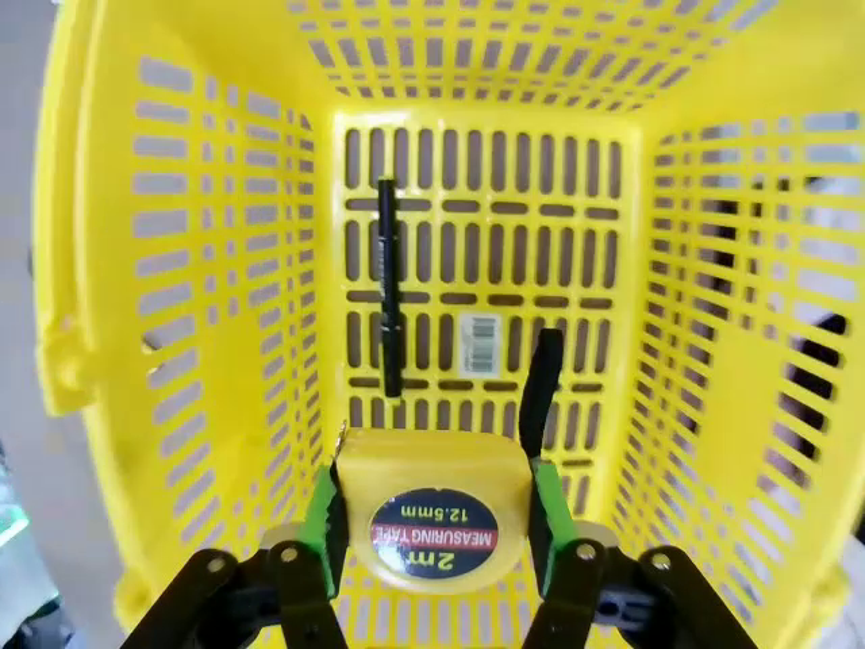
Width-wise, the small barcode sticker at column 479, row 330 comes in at 0.024 m.
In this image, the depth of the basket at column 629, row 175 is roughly 0.264 m.
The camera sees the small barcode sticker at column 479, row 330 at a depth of 0.289 m.
